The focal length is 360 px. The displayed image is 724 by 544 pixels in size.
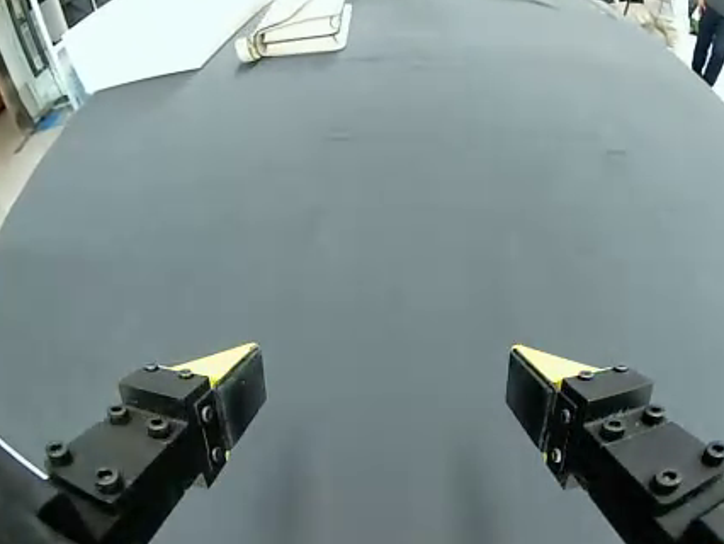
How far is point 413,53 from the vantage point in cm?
44.7

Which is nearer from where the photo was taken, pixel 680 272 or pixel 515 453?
pixel 515 453

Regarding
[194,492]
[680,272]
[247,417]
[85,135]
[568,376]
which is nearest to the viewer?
[568,376]

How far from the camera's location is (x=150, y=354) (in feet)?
0.769

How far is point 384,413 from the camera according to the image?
0.687 feet

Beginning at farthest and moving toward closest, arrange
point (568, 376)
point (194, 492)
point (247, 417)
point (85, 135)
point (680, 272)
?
point (85, 135) → point (680, 272) → point (194, 492) → point (247, 417) → point (568, 376)

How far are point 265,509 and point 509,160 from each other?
35.1 cm

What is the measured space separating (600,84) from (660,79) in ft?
0.695

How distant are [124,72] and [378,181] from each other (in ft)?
1.760

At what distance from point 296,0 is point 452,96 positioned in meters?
0.345

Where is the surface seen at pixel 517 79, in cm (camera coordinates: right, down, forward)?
(21.0, -25.7, 40.2)

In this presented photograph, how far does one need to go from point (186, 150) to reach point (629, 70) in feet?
2.355

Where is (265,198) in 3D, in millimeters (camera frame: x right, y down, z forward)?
(-86, -64, 308)

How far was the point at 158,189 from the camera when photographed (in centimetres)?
32.7

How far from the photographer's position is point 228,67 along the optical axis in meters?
0.466

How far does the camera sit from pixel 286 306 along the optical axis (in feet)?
0.826

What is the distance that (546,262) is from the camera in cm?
25.5

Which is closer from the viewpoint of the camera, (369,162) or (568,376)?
(568,376)

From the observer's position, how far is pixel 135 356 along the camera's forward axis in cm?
23.3

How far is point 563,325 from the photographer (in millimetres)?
227

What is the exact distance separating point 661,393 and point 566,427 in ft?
0.709

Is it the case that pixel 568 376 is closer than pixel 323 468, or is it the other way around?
pixel 568 376

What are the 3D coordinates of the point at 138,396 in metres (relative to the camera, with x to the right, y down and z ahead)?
(-0.056, 0.033, 0.074)
